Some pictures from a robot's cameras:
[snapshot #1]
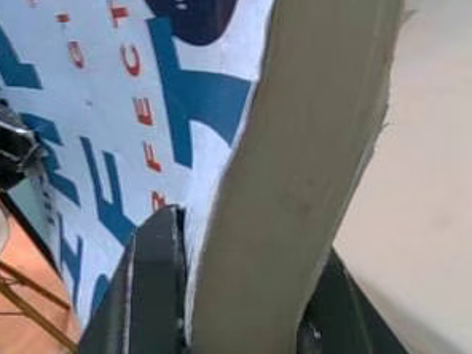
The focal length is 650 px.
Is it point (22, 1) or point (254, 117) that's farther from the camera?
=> point (22, 1)
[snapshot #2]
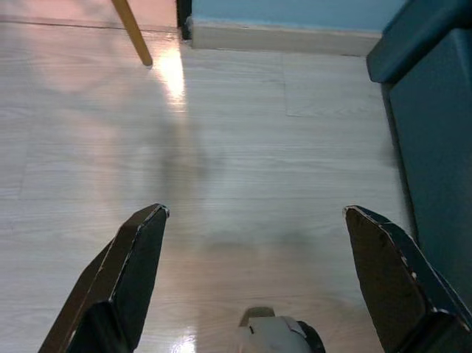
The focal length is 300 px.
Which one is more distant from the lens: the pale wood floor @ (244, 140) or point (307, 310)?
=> the pale wood floor @ (244, 140)
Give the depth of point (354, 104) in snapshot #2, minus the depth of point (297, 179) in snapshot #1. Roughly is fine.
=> 65 centimetres
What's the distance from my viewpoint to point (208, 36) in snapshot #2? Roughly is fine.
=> roughly 68 centimetres
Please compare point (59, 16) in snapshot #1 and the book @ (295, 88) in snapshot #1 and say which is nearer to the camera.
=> the book @ (295, 88) in snapshot #1
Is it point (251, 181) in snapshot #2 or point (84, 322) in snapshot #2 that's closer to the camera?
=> point (84, 322) in snapshot #2
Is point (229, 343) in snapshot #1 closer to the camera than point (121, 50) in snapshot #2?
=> yes
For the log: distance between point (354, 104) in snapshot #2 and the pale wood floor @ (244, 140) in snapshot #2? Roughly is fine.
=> roughly 29 centimetres
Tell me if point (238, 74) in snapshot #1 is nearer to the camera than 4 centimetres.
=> no
